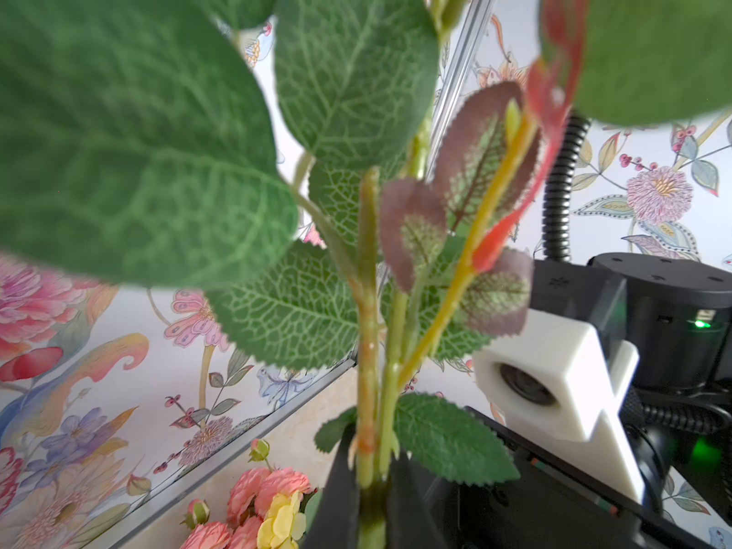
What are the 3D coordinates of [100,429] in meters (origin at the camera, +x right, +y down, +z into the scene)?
(-0.294, 0.161, 0.351)

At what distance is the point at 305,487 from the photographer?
1.405 ft

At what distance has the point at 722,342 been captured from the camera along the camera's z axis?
5.30 inches

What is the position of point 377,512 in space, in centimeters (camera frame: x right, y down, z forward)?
(0.3, 5.5, 7.7)

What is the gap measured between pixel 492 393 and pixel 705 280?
0.12 meters

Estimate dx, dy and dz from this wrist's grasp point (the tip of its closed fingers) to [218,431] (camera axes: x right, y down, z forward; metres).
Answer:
(-0.252, 0.199, 0.436)

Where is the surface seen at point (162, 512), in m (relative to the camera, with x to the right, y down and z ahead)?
(-0.289, 0.316, 0.450)

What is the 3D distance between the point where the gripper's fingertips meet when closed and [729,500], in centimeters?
19.9

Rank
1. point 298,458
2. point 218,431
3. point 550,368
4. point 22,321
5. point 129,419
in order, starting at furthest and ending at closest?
point 298,458 → point 218,431 → point 129,419 → point 22,321 → point 550,368

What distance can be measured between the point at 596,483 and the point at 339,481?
0.11 metres

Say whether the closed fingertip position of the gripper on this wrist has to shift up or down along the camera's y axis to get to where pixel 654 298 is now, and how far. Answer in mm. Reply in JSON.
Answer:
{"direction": "up", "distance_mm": 38}

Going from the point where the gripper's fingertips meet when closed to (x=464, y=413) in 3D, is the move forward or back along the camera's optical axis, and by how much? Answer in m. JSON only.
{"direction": "back", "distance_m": 0.017}

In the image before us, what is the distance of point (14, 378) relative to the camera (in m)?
0.27

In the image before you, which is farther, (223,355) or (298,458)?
(298,458)

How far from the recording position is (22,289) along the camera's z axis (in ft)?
0.81

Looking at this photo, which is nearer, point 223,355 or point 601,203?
point 223,355

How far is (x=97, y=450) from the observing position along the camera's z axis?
1.176 ft

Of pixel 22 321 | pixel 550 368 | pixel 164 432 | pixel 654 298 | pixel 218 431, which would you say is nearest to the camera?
pixel 550 368

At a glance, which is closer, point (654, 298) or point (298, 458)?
point (654, 298)

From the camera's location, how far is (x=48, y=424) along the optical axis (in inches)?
11.98

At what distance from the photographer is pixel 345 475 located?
0.07m

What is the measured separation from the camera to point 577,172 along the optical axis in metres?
0.61

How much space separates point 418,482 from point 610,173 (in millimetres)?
694

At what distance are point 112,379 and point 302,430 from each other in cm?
37.8

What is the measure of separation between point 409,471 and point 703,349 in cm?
15.0

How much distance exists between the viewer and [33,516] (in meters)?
0.33

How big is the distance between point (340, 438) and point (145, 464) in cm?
48.6
